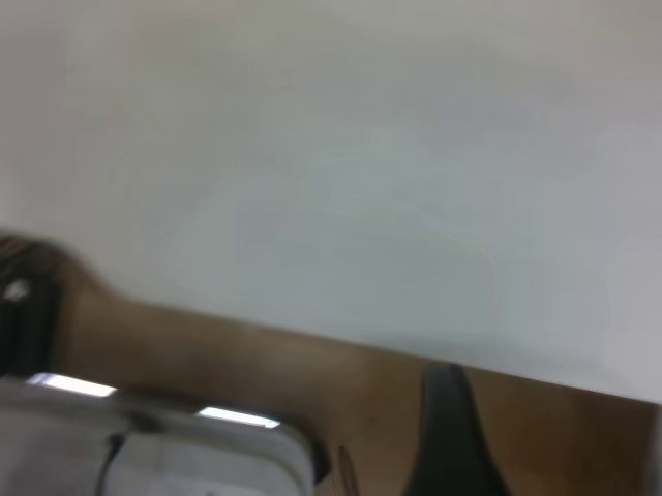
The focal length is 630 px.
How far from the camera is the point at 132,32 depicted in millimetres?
410

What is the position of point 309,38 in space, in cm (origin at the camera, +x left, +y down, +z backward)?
(1.0, -13.9, -40.9)

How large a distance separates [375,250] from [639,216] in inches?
6.47

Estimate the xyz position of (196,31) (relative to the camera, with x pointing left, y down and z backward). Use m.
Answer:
(0.084, -0.144, -0.410)

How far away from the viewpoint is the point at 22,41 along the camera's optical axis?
410mm

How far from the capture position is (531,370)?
388 mm

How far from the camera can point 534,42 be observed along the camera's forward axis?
1.333 feet

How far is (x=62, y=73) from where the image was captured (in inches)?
16.06

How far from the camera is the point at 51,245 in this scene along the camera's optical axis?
39.8cm

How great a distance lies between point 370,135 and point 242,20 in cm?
11.3

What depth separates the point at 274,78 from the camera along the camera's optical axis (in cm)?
40.7

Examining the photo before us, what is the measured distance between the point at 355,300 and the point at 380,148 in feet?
0.323

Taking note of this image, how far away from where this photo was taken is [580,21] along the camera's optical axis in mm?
407

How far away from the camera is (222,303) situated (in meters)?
0.393

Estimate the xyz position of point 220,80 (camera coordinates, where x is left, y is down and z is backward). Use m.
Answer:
(0.067, -0.112, -0.407)

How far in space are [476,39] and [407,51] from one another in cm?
4.5

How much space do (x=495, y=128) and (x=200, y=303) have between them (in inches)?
8.54

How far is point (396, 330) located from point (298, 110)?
0.504 ft
